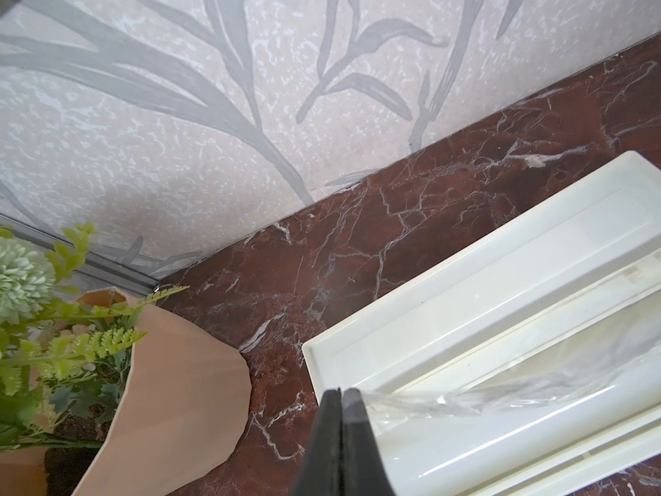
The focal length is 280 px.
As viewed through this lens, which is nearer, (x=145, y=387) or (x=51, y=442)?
(x=145, y=387)

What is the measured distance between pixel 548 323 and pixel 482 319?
4.6cm

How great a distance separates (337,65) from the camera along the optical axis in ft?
1.126

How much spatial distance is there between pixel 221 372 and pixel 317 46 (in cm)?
37.5

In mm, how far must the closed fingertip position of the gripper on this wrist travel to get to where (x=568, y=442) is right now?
195

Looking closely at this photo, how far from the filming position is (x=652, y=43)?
0.342 metres

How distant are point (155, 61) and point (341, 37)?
0.679 ft

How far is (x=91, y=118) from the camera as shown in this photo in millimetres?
345

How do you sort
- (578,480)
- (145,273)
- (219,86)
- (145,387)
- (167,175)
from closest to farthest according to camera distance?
(578,480) → (145,387) → (219,86) → (167,175) → (145,273)

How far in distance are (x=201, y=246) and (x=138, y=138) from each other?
0.221 meters

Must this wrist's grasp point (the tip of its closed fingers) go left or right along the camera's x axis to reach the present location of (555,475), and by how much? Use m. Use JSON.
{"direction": "right", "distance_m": 0.146}

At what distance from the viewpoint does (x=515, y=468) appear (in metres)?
0.190

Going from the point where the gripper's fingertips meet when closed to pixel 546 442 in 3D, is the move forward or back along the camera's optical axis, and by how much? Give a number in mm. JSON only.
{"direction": "forward", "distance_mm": 92}

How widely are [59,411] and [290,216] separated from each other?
35.1 centimetres

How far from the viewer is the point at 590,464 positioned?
172 millimetres

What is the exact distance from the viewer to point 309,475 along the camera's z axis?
0.062 m

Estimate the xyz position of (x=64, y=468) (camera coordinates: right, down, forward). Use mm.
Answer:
(-263, 205, 288)

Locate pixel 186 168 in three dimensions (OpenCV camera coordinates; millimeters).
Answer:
(-210, -110, 417)

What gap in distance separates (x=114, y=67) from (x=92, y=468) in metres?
0.350

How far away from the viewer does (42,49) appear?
0.288 meters

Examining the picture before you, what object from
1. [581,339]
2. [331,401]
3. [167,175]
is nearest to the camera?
[331,401]

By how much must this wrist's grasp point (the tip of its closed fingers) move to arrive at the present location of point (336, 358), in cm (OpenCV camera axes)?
(0.2, 4.9, 17.0)

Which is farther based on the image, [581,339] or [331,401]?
[581,339]

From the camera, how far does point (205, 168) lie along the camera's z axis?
422mm

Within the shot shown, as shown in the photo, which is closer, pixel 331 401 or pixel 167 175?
pixel 331 401

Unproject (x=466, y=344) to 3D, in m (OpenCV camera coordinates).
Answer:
(0.114, 0.075, 0.227)

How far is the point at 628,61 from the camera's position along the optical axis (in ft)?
1.135
